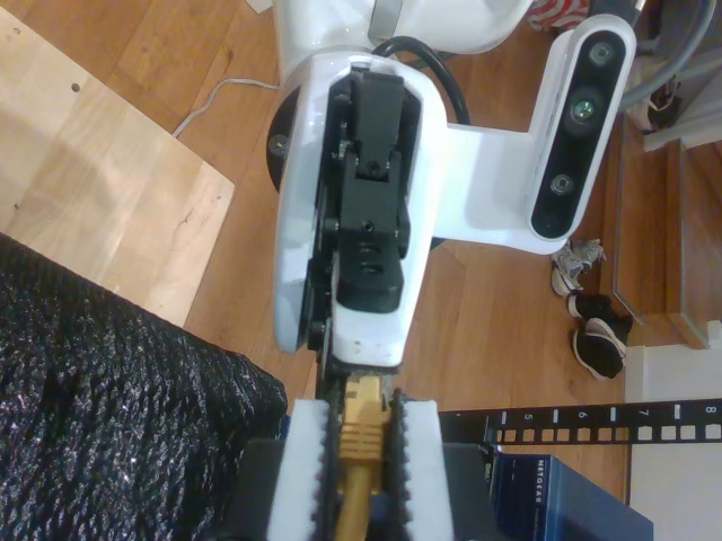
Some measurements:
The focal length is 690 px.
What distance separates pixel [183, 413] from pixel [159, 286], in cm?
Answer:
14.9 cm
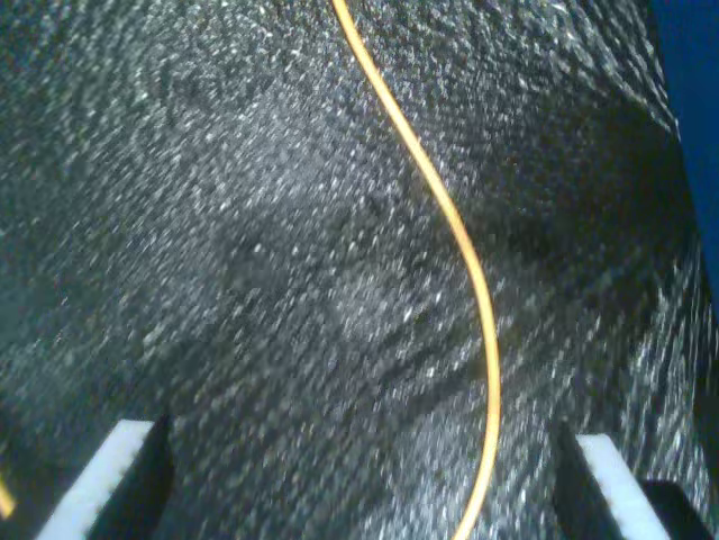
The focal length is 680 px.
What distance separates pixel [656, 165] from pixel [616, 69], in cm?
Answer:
5.7 cm
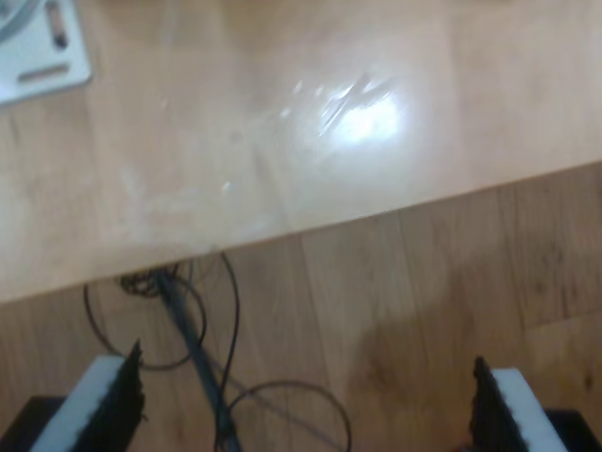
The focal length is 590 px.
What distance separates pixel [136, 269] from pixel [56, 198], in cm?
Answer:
6.4 cm
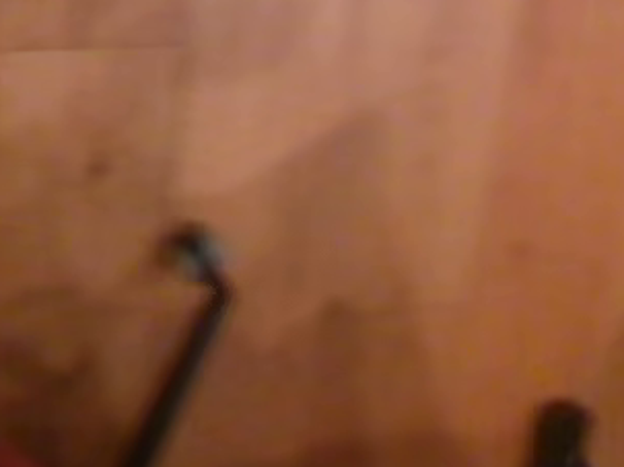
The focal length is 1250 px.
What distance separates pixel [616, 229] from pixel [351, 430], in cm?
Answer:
10.6 cm
